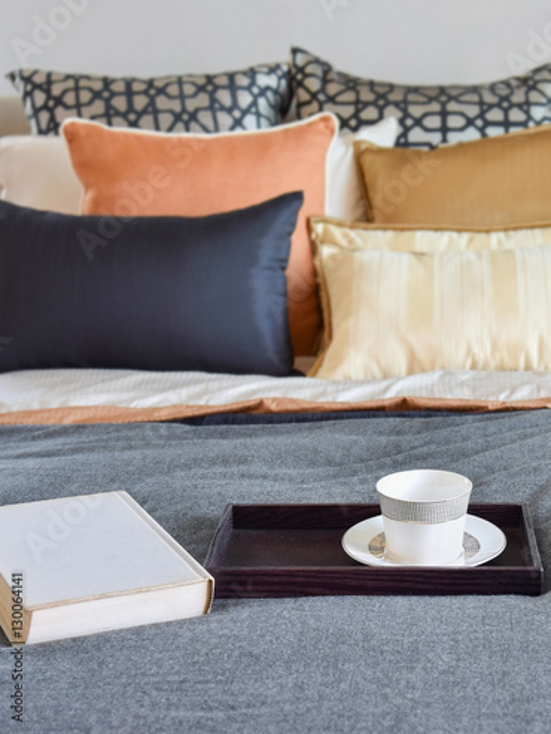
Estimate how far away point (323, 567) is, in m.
0.96
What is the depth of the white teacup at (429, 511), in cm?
91.0
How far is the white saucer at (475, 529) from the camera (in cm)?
97.1
